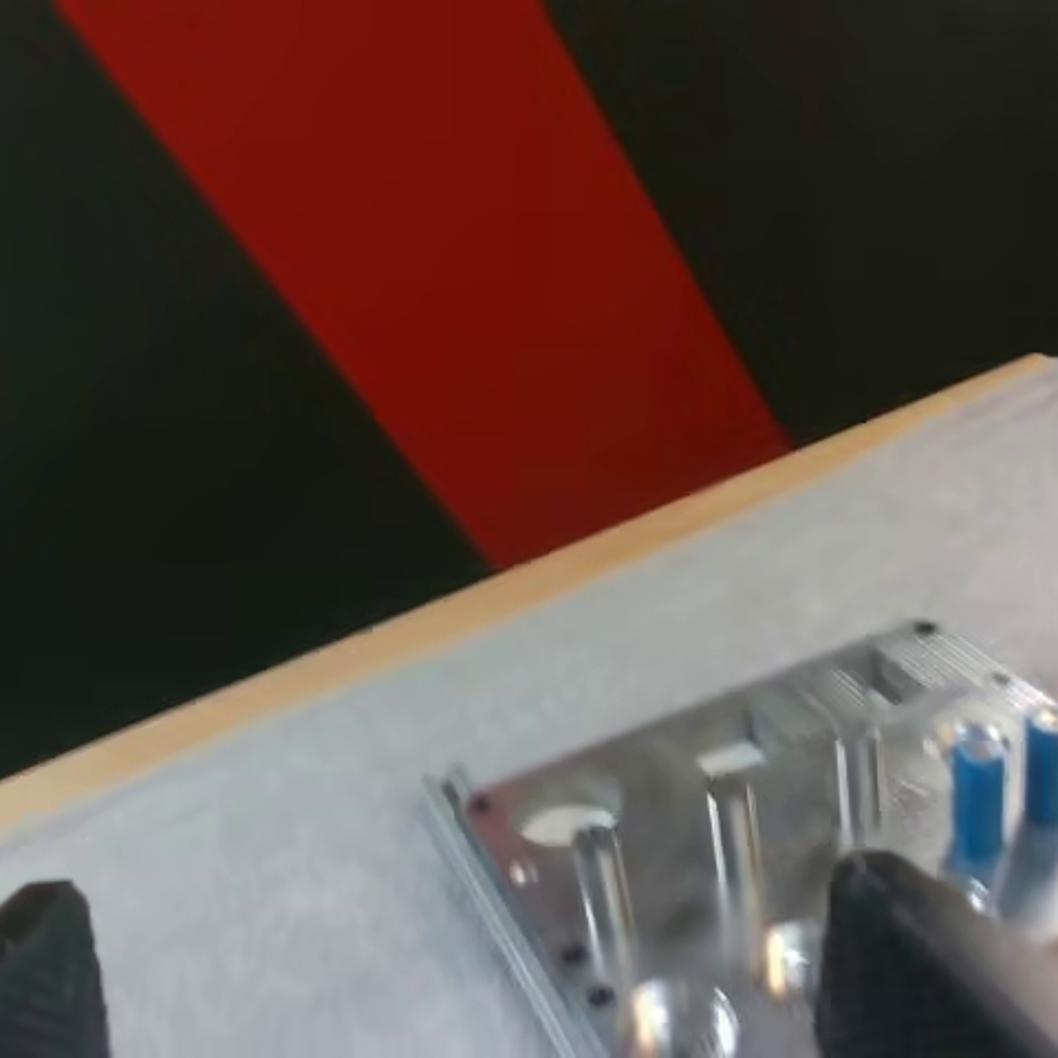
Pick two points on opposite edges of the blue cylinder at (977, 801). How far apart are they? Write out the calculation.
Real size ~ 5.0 cm
Opposite edges: (977, 730), (977, 862)
Size in the image = 862 - 730 = 132 px
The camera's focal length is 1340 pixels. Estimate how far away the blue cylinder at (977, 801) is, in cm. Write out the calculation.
Distance = focal length * real size / size in the image = 1340 * 5.0 / 132 = 50.8 cm
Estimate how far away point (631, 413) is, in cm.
119.6
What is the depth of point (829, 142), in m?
1.149
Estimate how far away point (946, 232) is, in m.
1.238
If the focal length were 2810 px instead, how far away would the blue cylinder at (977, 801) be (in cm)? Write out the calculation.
Distance = focal length * real size / size in the image = 2810 * 5.0 / 132 = 106.4 cm
